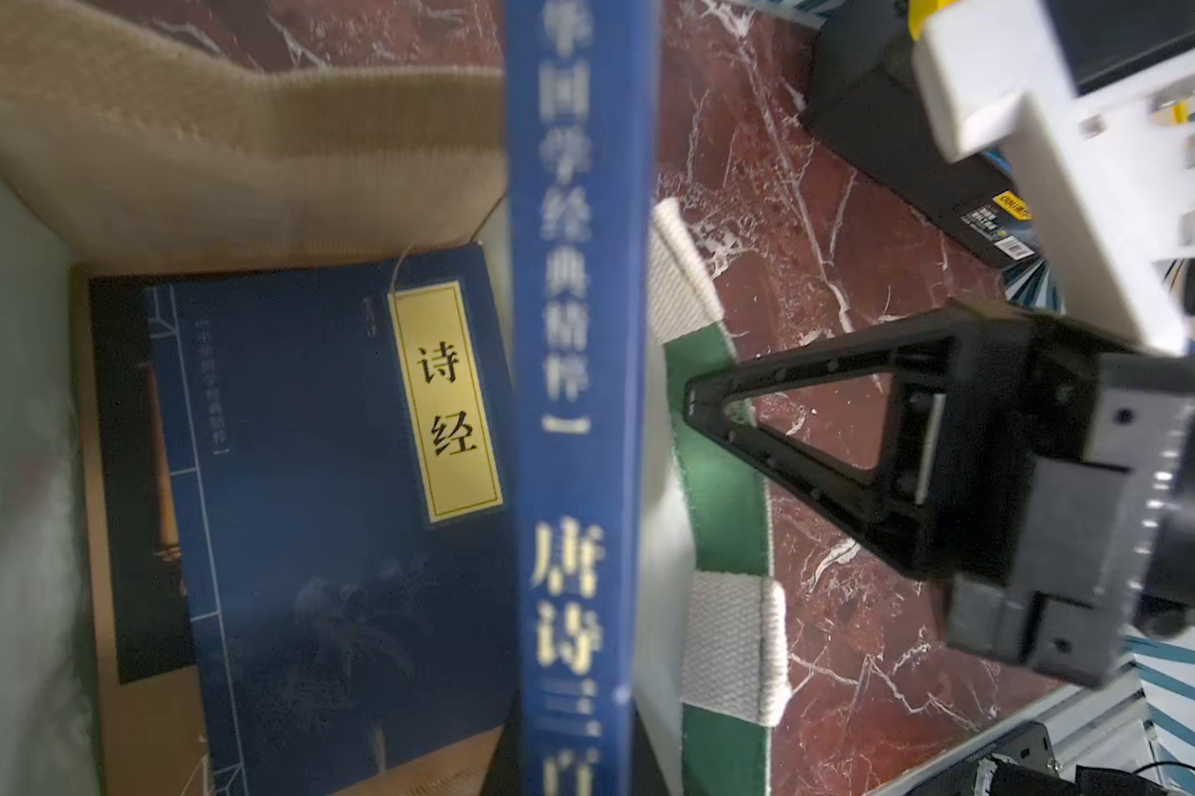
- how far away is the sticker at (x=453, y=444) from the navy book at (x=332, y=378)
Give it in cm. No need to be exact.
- 5 cm.
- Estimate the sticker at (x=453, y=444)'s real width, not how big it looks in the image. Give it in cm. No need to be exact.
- 3 cm.
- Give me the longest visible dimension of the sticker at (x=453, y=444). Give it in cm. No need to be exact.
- 9 cm.
